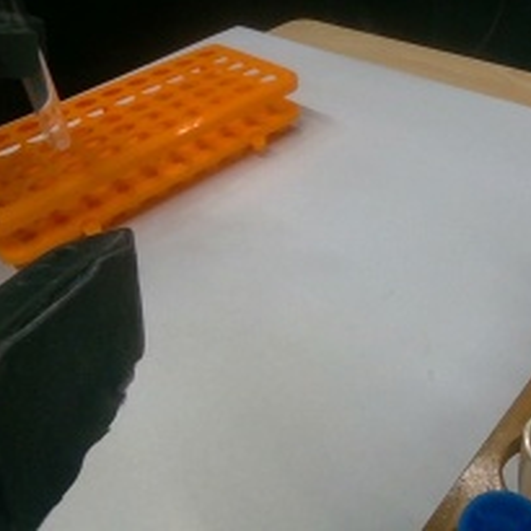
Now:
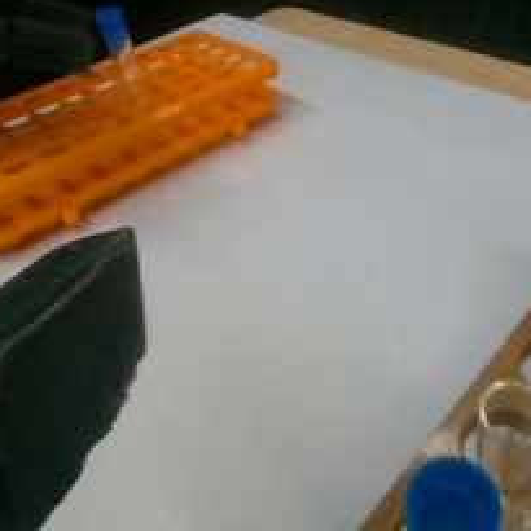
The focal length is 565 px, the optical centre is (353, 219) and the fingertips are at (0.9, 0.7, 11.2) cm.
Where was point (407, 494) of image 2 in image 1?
[459, 528]
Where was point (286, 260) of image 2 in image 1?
[308, 275]
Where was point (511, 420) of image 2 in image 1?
out of view
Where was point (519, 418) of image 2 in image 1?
out of view
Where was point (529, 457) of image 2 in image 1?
out of view
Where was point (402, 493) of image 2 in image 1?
[452, 526]
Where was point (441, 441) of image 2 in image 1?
[482, 467]
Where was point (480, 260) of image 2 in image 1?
[505, 274]
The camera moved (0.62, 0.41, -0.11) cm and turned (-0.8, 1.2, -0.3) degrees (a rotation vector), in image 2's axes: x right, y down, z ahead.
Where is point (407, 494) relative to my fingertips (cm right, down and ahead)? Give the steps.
Same point in image 1: (459, 528)
Lens distortion: small
Corrected for the turn = (459, 528) rotated by (0.8, -1.2, 0.3) degrees = (444, 517)
Disparity in x = 444 - 407 = 37 px
Pixels from centre = 444 - 353 = 91 px
Depth = (focal length · move right - pixels from centre · move ahead) / disparity = (565 · 0.62 - 91 · (-0.11)) / 37 = (350.3 - (-10.01)) / 37 = 360.31 / 37 = 9.7 cm
Right of the camera = (x - centre x) · depth / focal length = (407 - 353) · 9.7 / 565 = 0.9 cm
Down from the camera = (y - centre y) · depth / focal length = (494 - 219) · 9.7 / 565 = 4.7 cm
From the fingertips = (right, down, depth) - fingertips = (0.9, 4.7, 9.7) - (0.9, 0.7, 11.2) = (0.0, 4.0, -1.5) cm
Is that point where the fingertips would close? no
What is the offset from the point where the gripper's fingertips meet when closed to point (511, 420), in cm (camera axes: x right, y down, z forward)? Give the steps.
Same point in image 1: out of view, so can't triangulate
Estimated depth ≈ 13.4 cm
Right of the camera = (x - centre x) · depth / focal length = (511 - 353) · 13.4 / 565 = 3.7 cm
Down from the camera = (y - centre y) · depth / focal length = (420 - 219) · 13.4 / 565 = 4.8 cm
From the fingertips = (right, down, depth) - fingertips = (3.7, 4.8, 13.4) - (0.9, 0.7, 11.2) = (2.8, 4.1, 2.2) cm
Is that point where the fingertips would close? no
